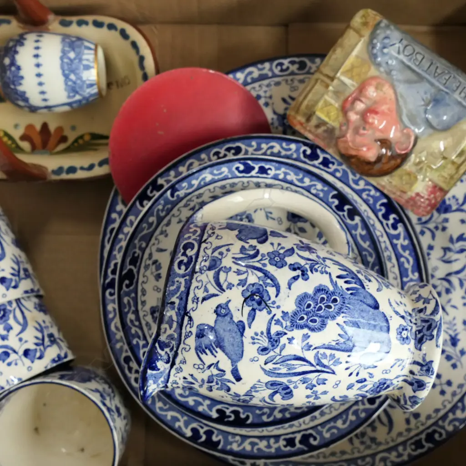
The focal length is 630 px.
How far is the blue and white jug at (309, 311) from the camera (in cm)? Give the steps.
Endpoints: (159, 313), (442, 313)
Real span ≈ 19.0 cm
Span in the image = 442 − 159 = 283 px
Distance = focal length × real span / span in the image = 630 × 19.0 / 283 = 42.3 cm
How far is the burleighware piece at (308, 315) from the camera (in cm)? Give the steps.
Endpoints: (160, 309), (441, 320)
Real span ≈ 18.9 cm
Span in the image = √((441 − 160)² + (320 − 309)²) = 281 px
Distance = focal length × real span / span in the image = 630 × 18.9 / 281 = 42.4 cm
